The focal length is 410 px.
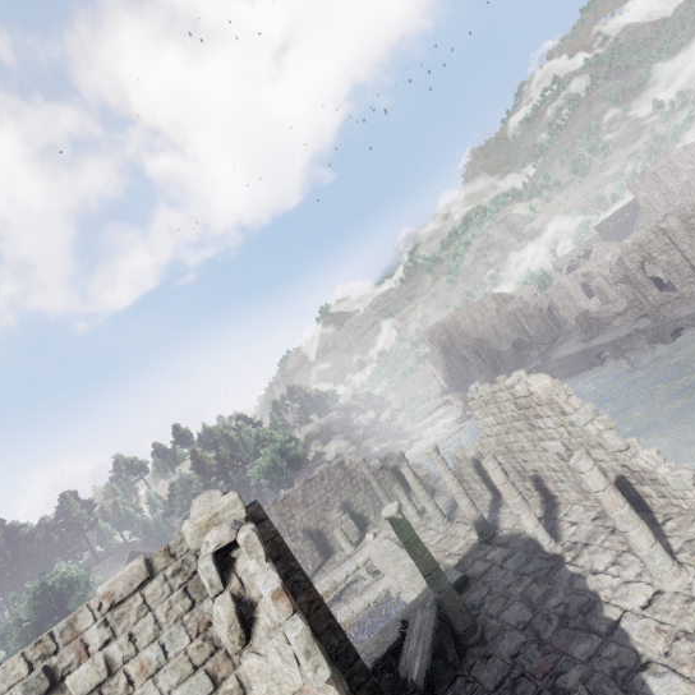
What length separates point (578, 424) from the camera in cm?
1233

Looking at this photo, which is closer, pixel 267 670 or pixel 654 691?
pixel 267 670

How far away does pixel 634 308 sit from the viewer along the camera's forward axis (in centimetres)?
4114

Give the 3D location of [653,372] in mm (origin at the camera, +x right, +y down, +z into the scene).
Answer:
(22746, 1904, 30680)

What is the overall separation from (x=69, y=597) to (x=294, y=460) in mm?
34602

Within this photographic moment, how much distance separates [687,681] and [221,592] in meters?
8.41

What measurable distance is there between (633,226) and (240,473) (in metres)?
87.6

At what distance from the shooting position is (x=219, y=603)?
4.19 m

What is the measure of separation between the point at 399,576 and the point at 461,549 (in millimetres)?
2804

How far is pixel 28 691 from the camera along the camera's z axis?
6.17 m

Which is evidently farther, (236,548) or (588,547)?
(588,547)

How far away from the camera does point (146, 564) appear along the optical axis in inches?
281

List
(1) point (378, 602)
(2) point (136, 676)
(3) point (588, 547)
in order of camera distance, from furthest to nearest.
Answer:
(1) point (378, 602), (3) point (588, 547), (2) point (136, 676)

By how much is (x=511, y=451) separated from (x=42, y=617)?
4111 cm

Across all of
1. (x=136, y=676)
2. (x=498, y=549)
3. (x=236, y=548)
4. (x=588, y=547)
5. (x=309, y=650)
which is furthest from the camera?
(x=498, y=549)

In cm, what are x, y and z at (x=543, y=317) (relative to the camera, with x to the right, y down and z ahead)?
(2894, -434, 6077)

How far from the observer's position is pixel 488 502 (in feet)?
60.9

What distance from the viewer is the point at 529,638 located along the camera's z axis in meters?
10.0

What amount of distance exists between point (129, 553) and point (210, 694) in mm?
57055

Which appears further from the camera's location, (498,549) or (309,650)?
(498,549)

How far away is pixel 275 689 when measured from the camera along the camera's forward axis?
3.62m

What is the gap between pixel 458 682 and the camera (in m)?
10.1

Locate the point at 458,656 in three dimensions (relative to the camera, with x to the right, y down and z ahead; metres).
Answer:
(2.84, 7.99, 10.60)
